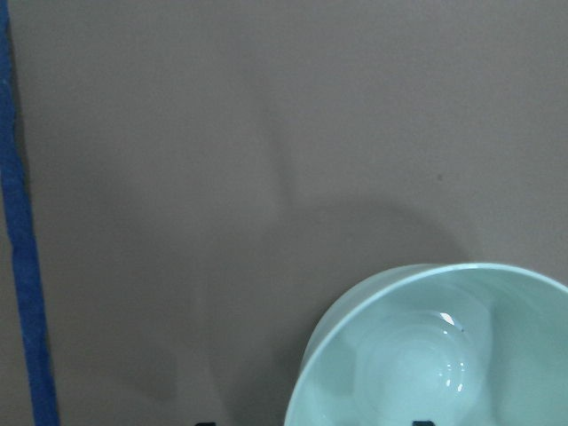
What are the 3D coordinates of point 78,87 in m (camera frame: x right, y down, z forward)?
(-0.079, -0.049, 0.158)

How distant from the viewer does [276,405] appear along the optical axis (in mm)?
176

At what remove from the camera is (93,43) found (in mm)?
156

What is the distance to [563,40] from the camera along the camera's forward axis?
16.7 cm

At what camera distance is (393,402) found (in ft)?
0.566

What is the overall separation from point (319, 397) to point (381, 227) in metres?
0.072

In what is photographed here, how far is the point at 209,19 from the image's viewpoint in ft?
0.516

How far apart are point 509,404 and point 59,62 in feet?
0.731

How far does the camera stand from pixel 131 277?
167 millimetres

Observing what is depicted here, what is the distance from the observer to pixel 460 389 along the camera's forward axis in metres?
0.174

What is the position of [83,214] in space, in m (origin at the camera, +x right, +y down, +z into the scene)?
(-0.079, 0.000, 0.163)

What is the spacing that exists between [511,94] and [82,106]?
0.171 m

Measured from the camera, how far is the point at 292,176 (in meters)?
0.166

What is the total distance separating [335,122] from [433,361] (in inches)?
4.20

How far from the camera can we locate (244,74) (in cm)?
16.1

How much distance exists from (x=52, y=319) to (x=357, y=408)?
5.05 inches

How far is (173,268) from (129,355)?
41mm

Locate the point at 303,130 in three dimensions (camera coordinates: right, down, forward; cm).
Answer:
(0.7, -3.4, 16.4)
